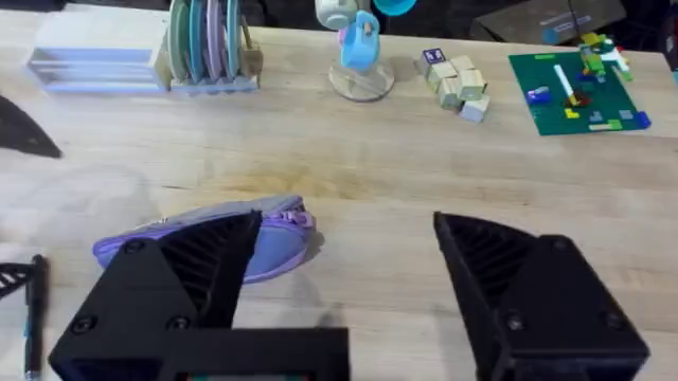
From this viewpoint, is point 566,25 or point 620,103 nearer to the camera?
point 620,103

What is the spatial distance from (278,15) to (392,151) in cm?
176.2

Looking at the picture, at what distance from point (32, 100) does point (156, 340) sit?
0.64 m

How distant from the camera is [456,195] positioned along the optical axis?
508 mm

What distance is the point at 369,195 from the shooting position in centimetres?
50.5

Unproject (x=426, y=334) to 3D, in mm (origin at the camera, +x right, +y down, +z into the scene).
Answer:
(90, 165, 424)

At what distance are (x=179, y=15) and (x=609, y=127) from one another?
0.61m

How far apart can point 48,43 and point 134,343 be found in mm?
632

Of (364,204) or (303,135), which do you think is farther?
(303,135)

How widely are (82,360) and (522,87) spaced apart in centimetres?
63.6

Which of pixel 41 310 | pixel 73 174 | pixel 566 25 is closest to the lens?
pixel 41 310

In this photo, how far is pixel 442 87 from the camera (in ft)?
1.85

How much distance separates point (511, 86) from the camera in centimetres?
60.1

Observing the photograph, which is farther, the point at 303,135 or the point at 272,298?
the point at 303,135

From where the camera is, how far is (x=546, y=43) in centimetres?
179.2

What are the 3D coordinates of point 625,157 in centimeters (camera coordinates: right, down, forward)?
(39.6, -3.9, 54.3)

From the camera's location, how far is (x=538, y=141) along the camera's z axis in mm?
552

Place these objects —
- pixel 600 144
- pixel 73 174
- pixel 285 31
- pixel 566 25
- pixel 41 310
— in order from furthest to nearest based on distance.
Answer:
pixel 566 25
pixel 285 31
pixel 600 144
pixel 73 174
pixel 41 310

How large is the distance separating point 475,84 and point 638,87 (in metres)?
0.30

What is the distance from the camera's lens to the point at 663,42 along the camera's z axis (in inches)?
65.61

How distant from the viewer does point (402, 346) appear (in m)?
0.42

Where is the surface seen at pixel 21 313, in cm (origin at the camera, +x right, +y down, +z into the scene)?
(-35.3, 14.2, 42.4)

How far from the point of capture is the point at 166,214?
485mm
